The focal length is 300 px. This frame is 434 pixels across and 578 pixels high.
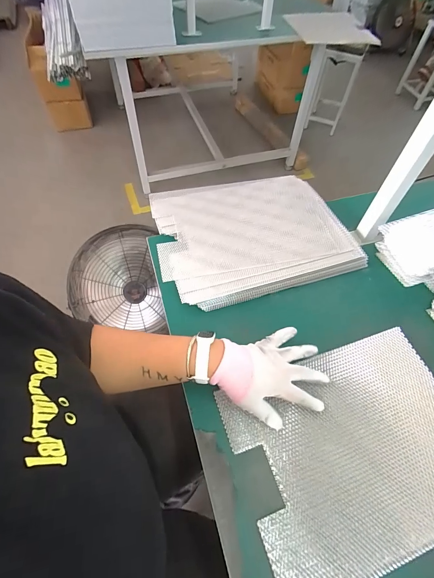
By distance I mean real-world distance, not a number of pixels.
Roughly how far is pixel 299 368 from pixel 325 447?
0.109 meters

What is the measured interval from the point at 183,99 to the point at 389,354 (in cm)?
224.0

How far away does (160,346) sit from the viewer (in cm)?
40.6

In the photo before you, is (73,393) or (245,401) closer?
(73,393)

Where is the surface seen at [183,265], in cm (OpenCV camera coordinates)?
(-6.1, -4.3, 53.8)

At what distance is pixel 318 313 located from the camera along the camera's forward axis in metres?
0.560

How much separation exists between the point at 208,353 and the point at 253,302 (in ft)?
0.573

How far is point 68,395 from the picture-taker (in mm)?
278

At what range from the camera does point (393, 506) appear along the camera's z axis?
373mm

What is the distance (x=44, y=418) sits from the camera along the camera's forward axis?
0.786 ft

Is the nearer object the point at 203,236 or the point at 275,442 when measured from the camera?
the point at 275,442

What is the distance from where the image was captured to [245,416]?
426 mm

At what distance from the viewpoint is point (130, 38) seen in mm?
1103

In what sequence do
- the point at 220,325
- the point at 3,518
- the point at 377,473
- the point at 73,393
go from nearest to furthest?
the point at 3,518
the point at 73,393
the point at 377,473
the point at 220,325

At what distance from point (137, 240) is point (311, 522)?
92.2cm

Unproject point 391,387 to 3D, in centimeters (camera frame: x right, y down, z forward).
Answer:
(26.7, 15.0, 45.8)

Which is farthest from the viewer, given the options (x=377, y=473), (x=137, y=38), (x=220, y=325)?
(x=137, y=38)

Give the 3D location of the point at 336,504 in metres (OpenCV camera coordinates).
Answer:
(0.148, 0.269, 0.372)

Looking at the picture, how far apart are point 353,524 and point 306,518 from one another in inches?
2.19

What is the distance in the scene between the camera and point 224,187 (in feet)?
2.181

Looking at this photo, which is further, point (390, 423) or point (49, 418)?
point (390, 423)

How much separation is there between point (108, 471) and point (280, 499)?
23.9 centimetres

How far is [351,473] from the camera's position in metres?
0.395
